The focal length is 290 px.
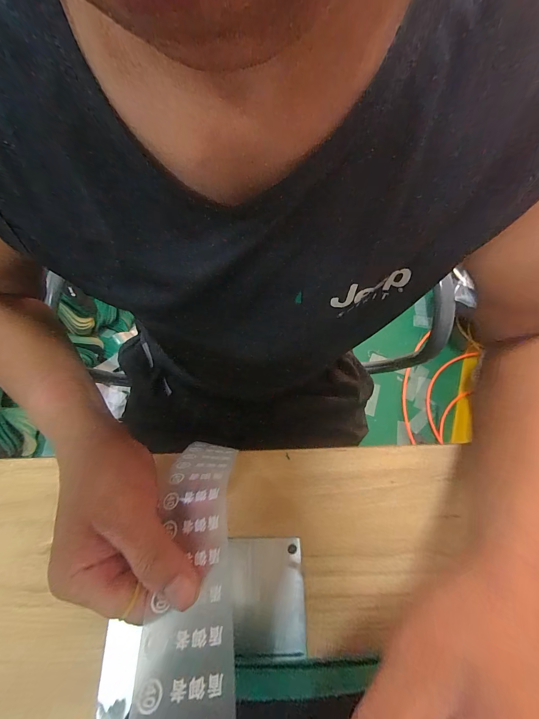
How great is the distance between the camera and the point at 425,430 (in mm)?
993

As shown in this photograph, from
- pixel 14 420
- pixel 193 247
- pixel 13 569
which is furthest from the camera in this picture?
pixel 14 420

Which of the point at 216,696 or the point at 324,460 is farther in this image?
the point at 324,460

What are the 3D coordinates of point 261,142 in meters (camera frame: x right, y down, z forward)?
(-0.004, -0.104, 0.142)

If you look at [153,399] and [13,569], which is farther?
[153,399]

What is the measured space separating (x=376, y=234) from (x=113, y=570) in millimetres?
279

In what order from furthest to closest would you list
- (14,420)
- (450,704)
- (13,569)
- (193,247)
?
(14,420)
(193,247)
(13,569)
(450,704)

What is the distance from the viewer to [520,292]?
243 mm

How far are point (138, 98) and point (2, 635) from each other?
1.157ft

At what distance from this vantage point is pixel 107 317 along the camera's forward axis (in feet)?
3.237

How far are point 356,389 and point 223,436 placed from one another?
23.0cm

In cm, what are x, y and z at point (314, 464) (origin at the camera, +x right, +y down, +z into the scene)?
(3.8, 9.2, 24.7)

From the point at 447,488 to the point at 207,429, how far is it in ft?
0.908

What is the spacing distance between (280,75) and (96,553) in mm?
239

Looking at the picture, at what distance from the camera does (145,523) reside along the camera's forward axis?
146 millimetres

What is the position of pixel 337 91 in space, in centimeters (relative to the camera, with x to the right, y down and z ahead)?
(2.9, -11.6, 13.0)

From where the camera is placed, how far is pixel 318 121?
13.8cm

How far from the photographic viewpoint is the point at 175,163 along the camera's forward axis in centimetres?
14.9

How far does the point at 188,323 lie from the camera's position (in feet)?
1.116

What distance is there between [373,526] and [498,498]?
0.096m

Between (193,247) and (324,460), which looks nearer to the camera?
(324,460)

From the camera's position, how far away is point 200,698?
120 millimetres

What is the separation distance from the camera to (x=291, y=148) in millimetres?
146
